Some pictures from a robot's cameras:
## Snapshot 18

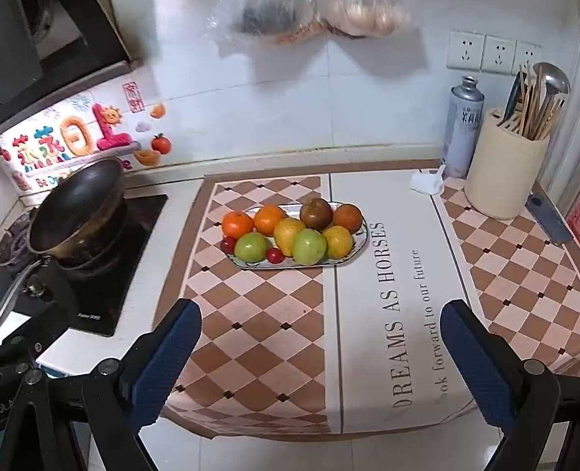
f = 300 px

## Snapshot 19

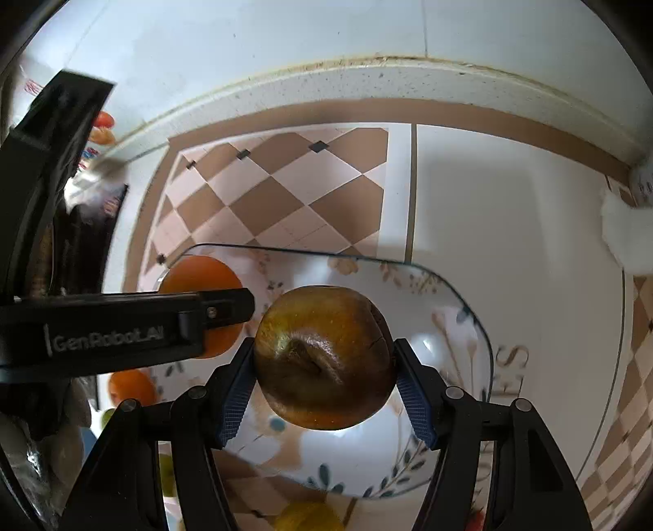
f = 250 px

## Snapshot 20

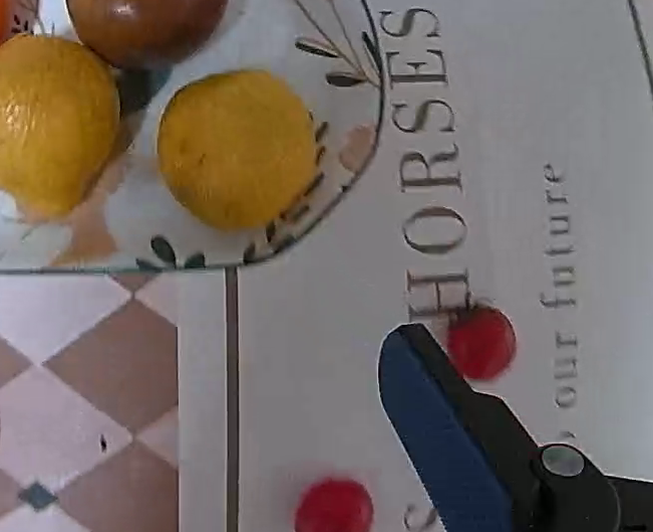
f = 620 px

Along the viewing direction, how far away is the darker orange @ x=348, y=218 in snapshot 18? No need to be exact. Maybe 54 centimetres.
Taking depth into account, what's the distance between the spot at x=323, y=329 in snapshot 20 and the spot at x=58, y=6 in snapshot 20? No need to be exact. Just about 19 centimetres.
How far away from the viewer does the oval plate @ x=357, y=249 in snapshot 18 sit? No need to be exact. 53 centimetres.
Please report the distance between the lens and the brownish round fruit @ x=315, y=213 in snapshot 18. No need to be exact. Maybe 56 centimetres.
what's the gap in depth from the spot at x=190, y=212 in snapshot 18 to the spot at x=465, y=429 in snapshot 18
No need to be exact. About 15 centimetres.
